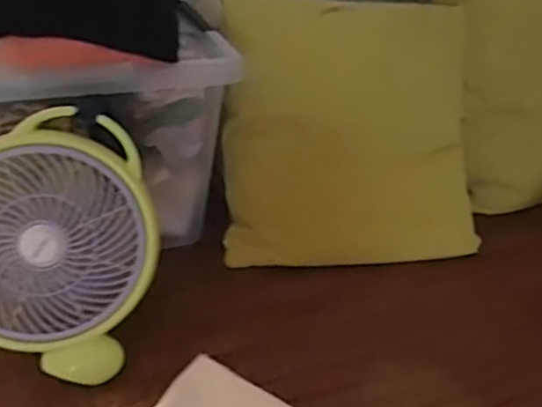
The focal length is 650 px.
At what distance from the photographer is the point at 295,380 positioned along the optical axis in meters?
0.938

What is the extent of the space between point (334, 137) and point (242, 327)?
1.013 ft

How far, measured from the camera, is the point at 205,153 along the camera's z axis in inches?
33.28

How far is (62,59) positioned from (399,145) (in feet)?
1.703

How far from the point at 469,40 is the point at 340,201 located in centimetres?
33.5

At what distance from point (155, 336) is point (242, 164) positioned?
1.084 feet

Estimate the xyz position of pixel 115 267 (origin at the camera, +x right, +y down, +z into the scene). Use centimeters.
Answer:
(-15.4, 6.3, 66.4)

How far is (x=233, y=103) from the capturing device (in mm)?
932

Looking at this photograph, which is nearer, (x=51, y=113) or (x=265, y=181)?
(x=51, y=113)

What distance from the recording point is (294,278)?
0.961 m

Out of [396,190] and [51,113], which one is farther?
[396,190]

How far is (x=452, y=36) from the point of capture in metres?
0.987

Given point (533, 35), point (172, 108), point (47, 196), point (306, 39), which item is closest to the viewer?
point (47, 196)

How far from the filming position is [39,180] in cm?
63.8

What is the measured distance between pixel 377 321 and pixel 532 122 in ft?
1.486

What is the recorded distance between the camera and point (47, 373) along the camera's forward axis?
0.665 metres

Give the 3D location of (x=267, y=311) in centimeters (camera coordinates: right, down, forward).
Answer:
(-0.5, 15.5, 94.0)

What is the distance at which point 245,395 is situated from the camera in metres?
0.640

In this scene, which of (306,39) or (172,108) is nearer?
(172,108)

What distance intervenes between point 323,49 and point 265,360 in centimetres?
45.4

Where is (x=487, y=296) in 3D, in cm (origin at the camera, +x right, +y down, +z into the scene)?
(32.5, 14.0, 95.9)

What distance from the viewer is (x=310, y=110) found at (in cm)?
95.9

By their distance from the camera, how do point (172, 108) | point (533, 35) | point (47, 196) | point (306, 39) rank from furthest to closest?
point (533, 35) → point (306, 39) → point (172, 108) → point (47, 196)
